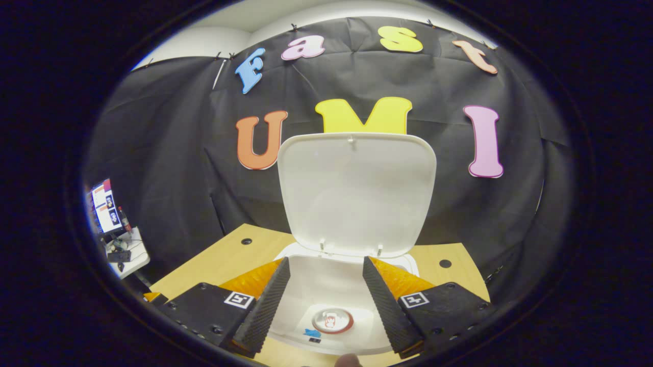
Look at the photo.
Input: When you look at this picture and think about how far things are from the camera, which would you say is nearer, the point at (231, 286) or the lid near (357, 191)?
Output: point at (231, 286)
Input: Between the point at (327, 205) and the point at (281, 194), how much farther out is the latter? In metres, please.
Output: 0.505
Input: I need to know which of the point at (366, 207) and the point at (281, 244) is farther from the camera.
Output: point at (281, 244)
